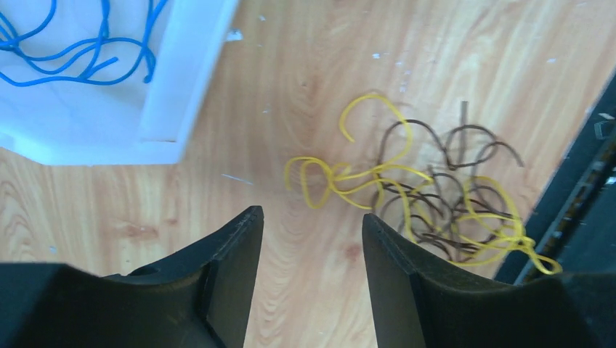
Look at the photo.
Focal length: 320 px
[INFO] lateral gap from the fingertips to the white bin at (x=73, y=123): Left: 11.8 cm
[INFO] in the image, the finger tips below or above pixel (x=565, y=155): Below
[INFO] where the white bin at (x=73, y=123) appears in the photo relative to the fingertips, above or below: Above
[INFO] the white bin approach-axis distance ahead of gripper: 3.4 cm
